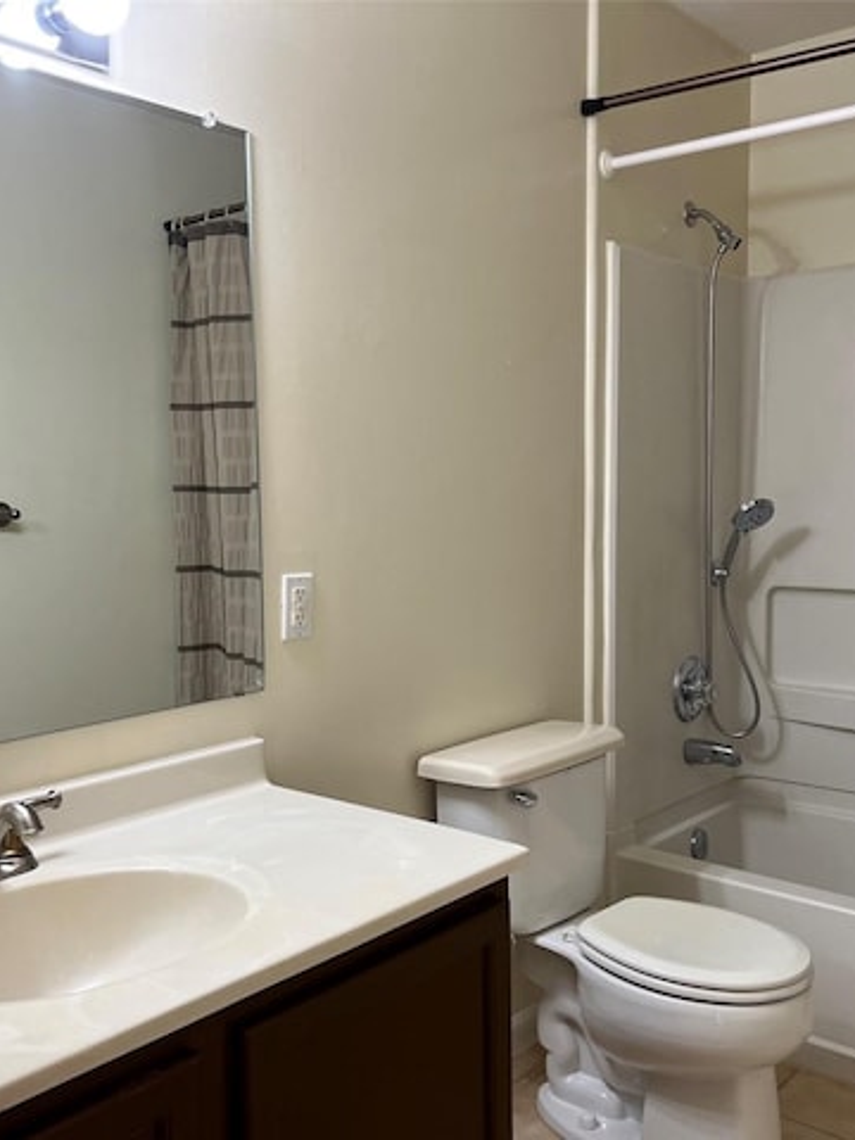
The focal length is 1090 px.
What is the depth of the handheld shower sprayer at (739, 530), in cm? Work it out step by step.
Edge pixels: (773, 500), (712, 581)
Real size ≈ 27.8 cm
Size in pixels = sqrt((773 - 712)^2 + (581 - 500)^2) = 101 px
Depth = focal length * real size / size in pixels = 1090 * 27.8 / 101 = 300.0 cm
